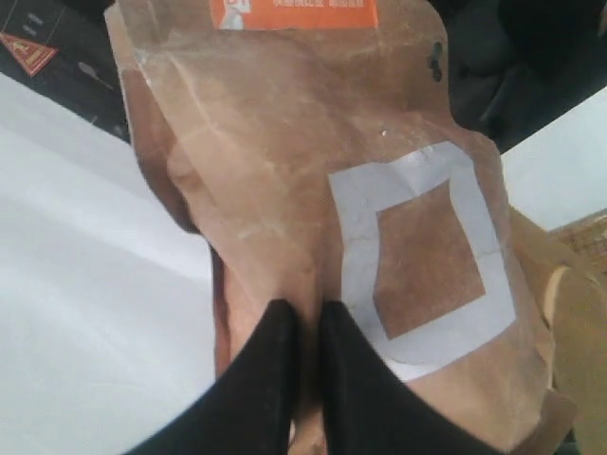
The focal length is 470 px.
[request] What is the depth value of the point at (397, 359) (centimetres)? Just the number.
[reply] 13.6
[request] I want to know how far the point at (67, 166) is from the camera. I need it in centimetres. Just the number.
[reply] 68.3
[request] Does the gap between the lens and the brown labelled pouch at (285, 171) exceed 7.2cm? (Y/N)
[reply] Y
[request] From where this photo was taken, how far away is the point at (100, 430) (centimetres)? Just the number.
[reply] 55.9
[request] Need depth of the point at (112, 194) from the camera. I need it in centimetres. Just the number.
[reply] 70.9
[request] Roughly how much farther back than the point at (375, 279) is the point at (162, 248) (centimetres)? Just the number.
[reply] 60.1
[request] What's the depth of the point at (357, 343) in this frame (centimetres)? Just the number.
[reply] 9.1
